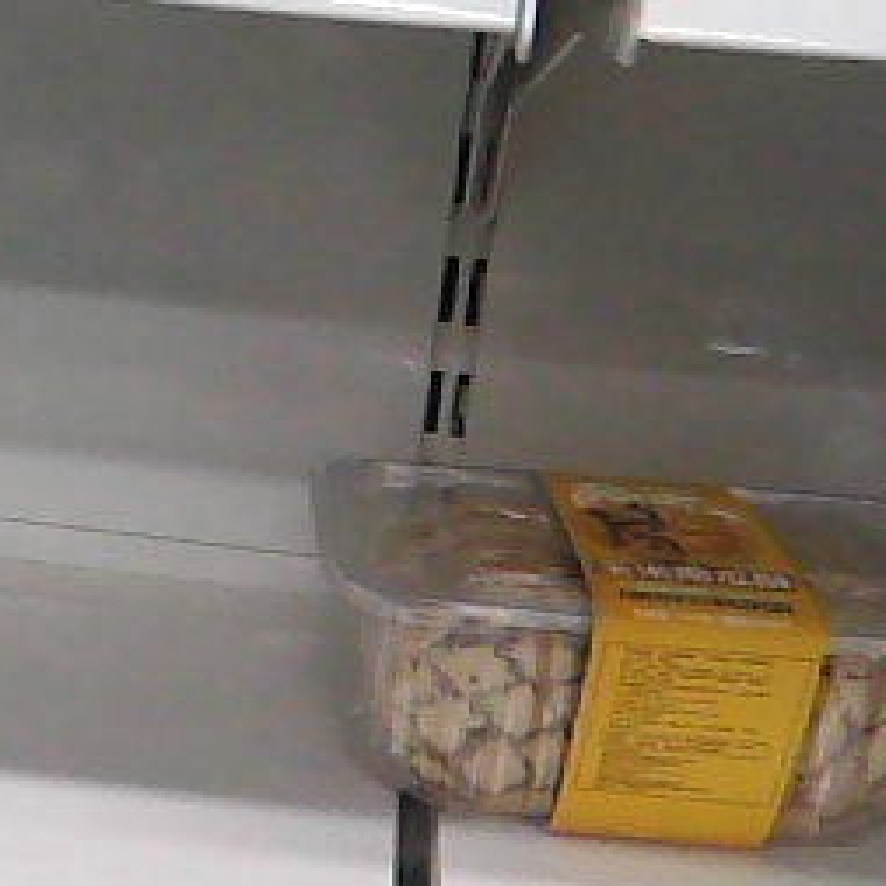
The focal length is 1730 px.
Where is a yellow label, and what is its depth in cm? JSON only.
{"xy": [688, 733], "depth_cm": 55.4}
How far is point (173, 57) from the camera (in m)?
0.703
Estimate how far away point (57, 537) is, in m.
0.785
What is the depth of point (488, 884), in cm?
55.5
